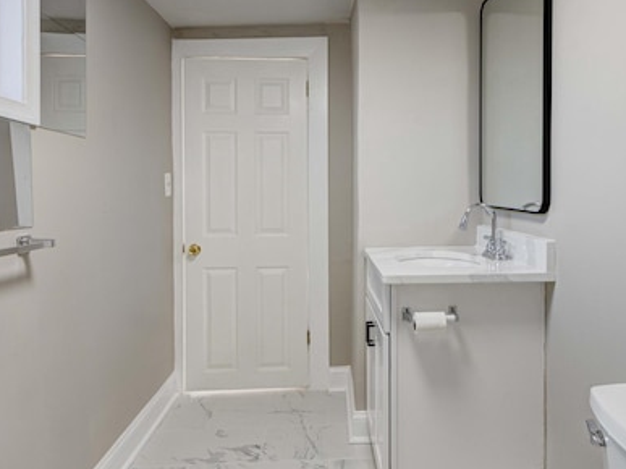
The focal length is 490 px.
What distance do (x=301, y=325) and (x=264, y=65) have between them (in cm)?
154

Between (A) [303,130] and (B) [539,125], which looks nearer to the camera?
(B) [539,125]

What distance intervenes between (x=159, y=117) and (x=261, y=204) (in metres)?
0.73

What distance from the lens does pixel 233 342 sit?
2994 mm

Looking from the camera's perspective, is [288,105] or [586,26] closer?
[586,26]

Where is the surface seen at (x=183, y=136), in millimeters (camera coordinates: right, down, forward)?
(-738, -575, 2871)

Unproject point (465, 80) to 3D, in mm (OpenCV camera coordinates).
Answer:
(709, -719, 2159)

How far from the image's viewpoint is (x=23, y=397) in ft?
5.19

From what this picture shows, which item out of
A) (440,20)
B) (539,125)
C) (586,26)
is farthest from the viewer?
(440,20)

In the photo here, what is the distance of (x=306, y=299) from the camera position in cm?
293

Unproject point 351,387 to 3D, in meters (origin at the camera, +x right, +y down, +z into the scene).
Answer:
(0.22, 0.79, 2.63)

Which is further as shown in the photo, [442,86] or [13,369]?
[442,86]

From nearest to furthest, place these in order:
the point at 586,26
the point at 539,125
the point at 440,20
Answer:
the point at 586,26 < the point at 539,125 < the point at 440,20

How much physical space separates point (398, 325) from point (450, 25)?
1.42 m

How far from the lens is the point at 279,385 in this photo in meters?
3.00

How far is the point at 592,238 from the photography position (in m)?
1.37

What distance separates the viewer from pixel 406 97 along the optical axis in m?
2.18

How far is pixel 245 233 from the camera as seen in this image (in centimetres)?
293

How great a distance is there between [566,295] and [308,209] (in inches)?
64.1

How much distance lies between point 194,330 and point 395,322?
1.69 metres

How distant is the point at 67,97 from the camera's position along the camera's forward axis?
1731 mm

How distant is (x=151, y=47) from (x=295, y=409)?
2.05 metres

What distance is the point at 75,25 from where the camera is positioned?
5.73 feet
